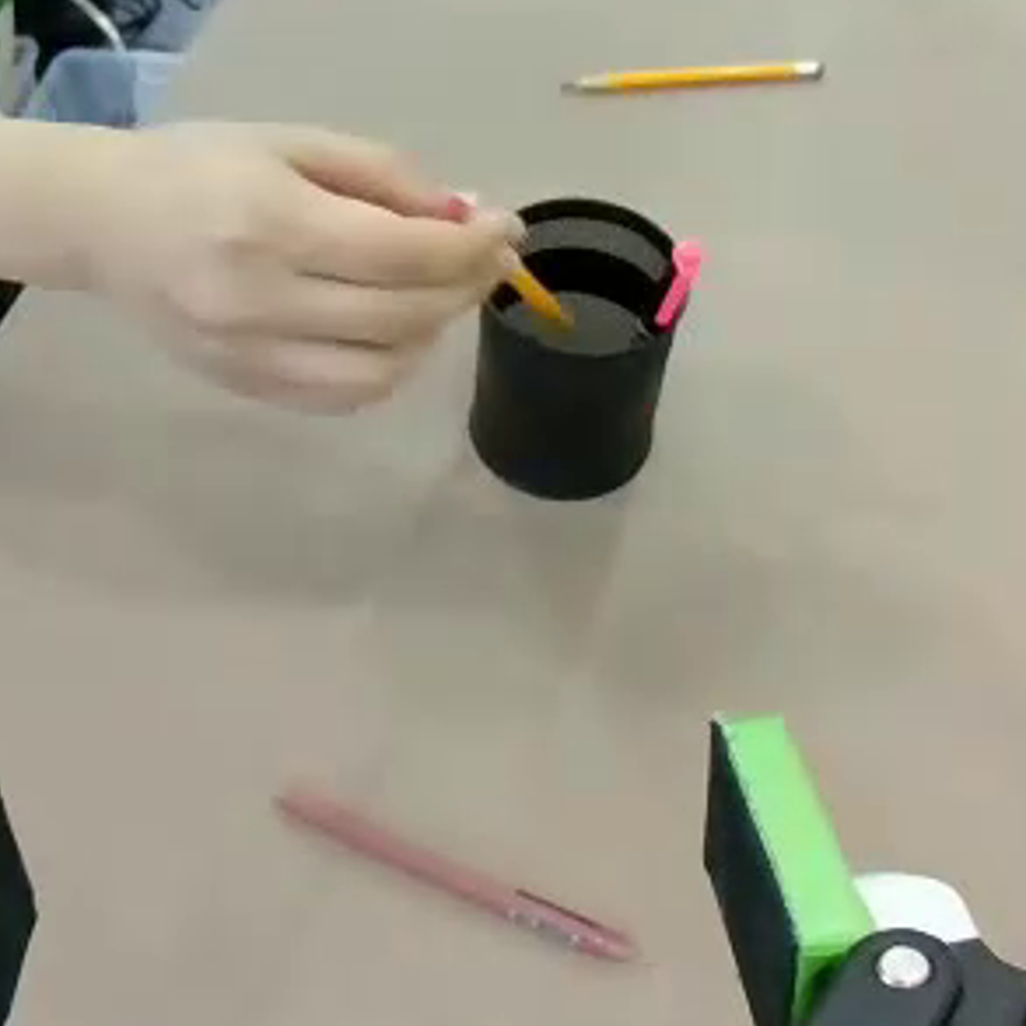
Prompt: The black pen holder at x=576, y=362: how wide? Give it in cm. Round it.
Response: Somewhere near 7 cm.

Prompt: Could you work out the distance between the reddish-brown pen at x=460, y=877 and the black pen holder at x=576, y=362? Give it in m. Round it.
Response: About 0.19 m, straight-line.

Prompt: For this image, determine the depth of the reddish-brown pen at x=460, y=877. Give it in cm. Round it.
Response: It's 44 cm away.

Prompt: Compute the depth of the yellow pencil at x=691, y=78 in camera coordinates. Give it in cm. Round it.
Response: 70 cm, roughly.

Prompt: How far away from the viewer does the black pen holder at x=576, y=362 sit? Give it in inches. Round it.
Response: Around 18 in.

